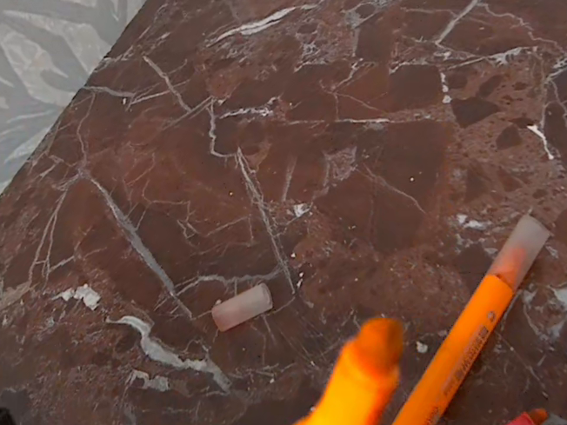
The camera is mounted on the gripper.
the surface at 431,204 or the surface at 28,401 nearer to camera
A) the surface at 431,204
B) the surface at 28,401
A

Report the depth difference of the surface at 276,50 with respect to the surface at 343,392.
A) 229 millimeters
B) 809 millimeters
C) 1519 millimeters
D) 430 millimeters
D

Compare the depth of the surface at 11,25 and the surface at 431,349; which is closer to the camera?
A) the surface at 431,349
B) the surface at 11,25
A

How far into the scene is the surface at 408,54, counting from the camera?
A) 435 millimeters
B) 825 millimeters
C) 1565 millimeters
A

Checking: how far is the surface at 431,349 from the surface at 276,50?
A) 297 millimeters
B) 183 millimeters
A

